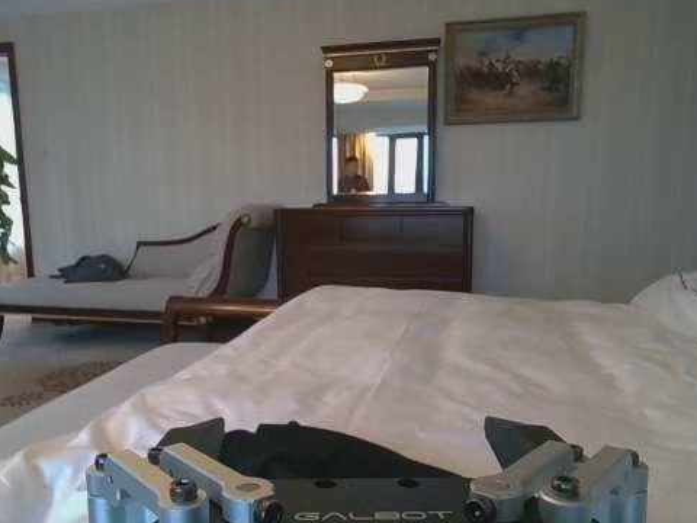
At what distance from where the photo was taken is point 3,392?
259.6 centimetres

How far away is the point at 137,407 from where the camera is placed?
31.55 inches

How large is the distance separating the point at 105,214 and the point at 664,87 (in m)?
3.54

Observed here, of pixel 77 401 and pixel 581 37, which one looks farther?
pixel 581 37

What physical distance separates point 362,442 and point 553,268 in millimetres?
3133

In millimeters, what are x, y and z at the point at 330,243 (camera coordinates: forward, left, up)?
(3259, 105, 101)

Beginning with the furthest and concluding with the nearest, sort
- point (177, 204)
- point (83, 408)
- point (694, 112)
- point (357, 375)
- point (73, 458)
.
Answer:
point (177, 204), point (694, 112), point (83, 408), point (357, 375), point (73, 458)

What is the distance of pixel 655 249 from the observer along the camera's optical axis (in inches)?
131.35

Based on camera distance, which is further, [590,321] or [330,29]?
[330,29]

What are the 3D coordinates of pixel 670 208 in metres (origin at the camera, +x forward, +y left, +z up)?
(3.307, -1.808, 0.295)

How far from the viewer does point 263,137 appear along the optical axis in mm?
3691

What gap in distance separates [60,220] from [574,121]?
11.241 feet

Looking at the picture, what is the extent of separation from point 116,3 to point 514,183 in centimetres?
279.1

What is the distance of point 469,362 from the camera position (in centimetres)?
102.9

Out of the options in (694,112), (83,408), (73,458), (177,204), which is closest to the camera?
(73,458)

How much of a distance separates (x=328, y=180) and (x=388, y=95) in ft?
2.04

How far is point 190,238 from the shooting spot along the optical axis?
12.350 ft

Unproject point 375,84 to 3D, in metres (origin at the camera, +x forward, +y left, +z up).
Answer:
(3.522, -0.158, 1.059)

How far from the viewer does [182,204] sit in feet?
12.57

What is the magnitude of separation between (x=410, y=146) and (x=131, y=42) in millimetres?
1956

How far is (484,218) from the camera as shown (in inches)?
137.77

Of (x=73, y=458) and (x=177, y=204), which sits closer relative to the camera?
(x=73, y=458)

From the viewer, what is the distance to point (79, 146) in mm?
3917
